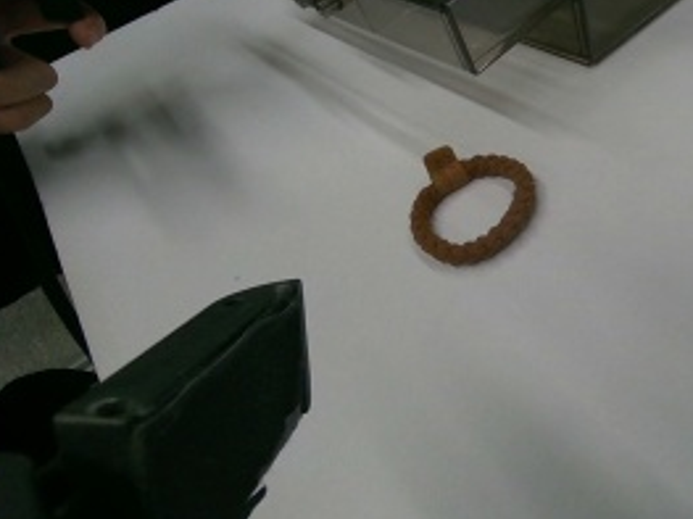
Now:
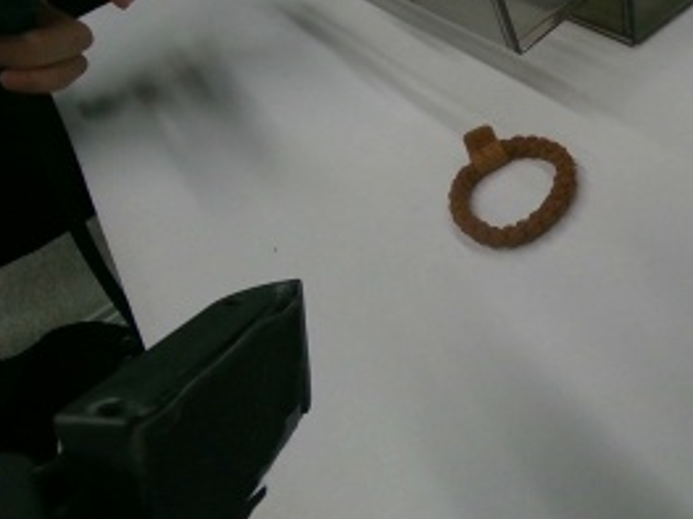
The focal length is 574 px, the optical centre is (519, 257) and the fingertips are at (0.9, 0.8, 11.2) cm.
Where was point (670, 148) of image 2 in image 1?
[628, 161]
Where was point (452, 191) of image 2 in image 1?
[413, 211]
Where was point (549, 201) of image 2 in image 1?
[508, 216]
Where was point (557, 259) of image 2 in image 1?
[519, 273]
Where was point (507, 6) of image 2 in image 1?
[459, 28]
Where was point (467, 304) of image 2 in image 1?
[429, 321]
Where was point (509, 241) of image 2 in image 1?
[470, 257]
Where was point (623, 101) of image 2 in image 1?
[581, 118]
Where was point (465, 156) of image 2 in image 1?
[425, 177]
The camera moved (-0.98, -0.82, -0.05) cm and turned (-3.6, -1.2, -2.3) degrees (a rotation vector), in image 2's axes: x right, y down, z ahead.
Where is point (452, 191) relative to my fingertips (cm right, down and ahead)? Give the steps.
Match in image 1: (413, 211)
Lens distortion: small
Corrected for the turn = (413, 211) rotated by (3.6, 1.2, 2.3) degrees = (427, 171)
Disparity in x = 427 - 452 = -25 px
Pixels from centre = 427 - 519 = -92 px
Depth = (focal length * move right - pixels from centre * move ahead) / disparity = (574 * (-0.98) - (-92) * (-0.05)) / (-25) = (-562.52 - 4.6) / (-25) = -567.12 / (-25) = 22.7 cm
Right of the camera = (x - centre x) * depth / focal length = (452 - 519) * 22.7 / 574 = -2.6 cm
Down from the camera = (y - centre y) * depth / focal length = (191 - 257) * 22.7 / 574 = -2.6 cm
From the fingertips = (right, down, depth) - fingertips = (-2.6, -2.6, 22.7) - (0.9, 0.8, 11.2) = (-3.5, -3.4, 11.5) cm
Would closing now pinch that exact spot? no
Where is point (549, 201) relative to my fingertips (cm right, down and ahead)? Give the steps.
Match in image 1: (508, 216)
Lens distortion: small
Corrected for the turn = (508, 216) rotated by (3.6, 1.2, 2.3) degrees = (522, 179)
Disparity in x = 522 - 549 = -27 px
Pixels from centre = 522 - 519 = 3 px
Depth = (focal length * move right - pixels from centre * move ahead) / disparity = (574 * (-0.98) - 3 * (-0.05)) / (-27) = (-562.52 - (-0.15)) / (-27) = -562.37 / (-27) = 20.8 cm
Right of the camera = (x - centre x) * depth / focal length = (549 - 519) * 20.8 / 574 = 1.1 cm
Down from the camera = (y - centre y) * depth / focal length = (201 - 257) * 20.8 / 574 = -2.0 cm
From the fingertips = (right, down, depth) - fingertips = (1.1, -2.0, 20.8) - (0.9, 0.8, 11.2) = (0.2, -2.8, 9.6) cm
Would closing now pinch that exact spot? no
